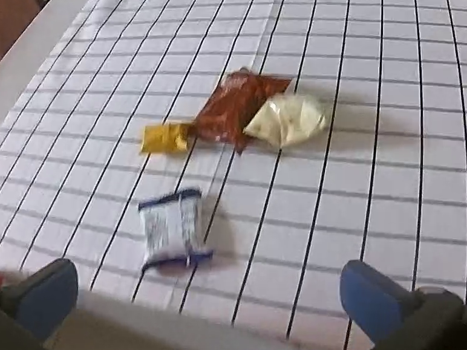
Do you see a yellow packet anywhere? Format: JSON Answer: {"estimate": true}
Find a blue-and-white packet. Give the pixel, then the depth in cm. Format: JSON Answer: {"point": [174, 230], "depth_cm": 40.3}
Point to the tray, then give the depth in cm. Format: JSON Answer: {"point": null, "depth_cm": null}
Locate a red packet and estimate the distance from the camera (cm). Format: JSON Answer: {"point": [239, 109], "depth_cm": 44.0}
